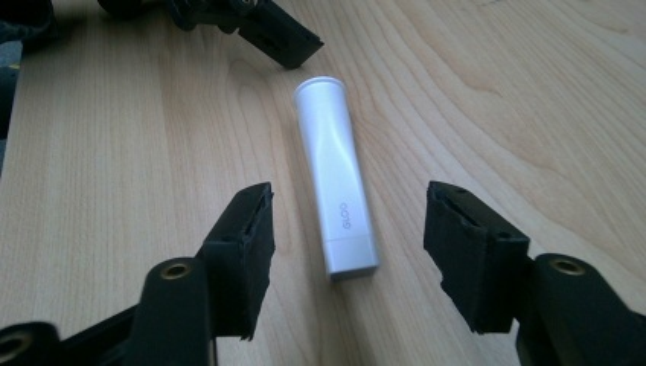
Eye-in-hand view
The distance from the camera to pixel (139, 159) is 6.5 in.
The picture puts pixel (322, 92) at a depth of 5.9 in.
Comparing pixel (424, 349) and pixel (239, 264), the smaller distance from the camera belongs to pixel (239, 264).
The white tube at (335, 183) has a depth from the camera of 5.2 in.
The distance between the lens and pixel (369, 321) is 4.9 in.
